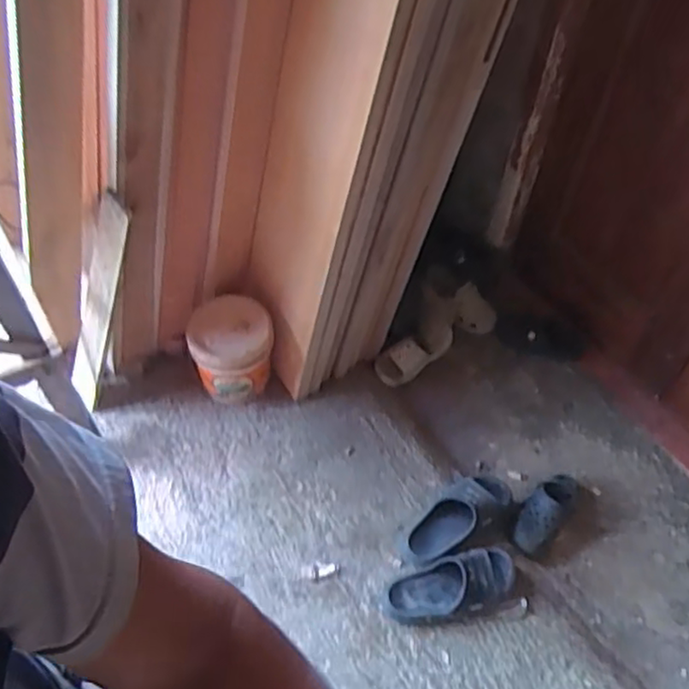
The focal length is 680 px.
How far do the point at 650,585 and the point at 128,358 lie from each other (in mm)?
1291

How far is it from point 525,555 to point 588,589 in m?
0.148

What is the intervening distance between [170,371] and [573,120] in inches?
46.54

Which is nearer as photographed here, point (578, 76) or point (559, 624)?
point (559, 624)

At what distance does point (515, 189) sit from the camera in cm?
178.4

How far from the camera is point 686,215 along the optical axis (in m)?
1.549

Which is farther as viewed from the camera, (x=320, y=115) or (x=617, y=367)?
(x=617, y=367)

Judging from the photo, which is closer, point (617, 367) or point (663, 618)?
point (663, 618)

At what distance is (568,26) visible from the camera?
1.490 meters

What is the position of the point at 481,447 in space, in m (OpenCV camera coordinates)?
(0.340, 0.256, 1.692)

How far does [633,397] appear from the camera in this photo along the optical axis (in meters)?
1.700

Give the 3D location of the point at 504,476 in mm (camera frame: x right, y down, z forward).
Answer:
(386, 318, 1642)

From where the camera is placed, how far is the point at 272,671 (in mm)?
377

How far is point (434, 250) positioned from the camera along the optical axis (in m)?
1.927

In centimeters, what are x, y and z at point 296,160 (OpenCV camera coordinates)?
(-11.6, -44.1, 163.0)

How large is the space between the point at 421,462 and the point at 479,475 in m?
0.158

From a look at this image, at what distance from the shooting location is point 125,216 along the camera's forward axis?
129.7cm

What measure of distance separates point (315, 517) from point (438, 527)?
27.1cm

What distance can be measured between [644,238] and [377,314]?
688 millimetres

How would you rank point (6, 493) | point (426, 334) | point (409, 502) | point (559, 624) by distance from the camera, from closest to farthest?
point (6, 493) < point (559, 624) < point (409, 502) < point (426, 334)

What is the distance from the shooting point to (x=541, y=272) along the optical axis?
72.32 inches

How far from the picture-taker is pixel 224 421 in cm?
164.2

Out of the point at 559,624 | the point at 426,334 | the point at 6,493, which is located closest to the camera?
the point at 6,493
